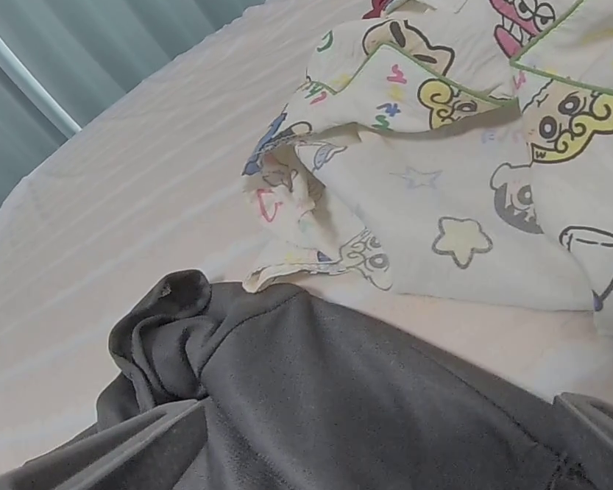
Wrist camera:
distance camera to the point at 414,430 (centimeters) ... 12.2
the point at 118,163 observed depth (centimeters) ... 57.8
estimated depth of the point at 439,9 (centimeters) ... 16.1
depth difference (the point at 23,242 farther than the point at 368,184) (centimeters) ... 48.0
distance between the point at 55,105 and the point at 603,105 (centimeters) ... 162.6
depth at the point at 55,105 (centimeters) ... 125.8
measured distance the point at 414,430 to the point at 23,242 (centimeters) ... 77.7
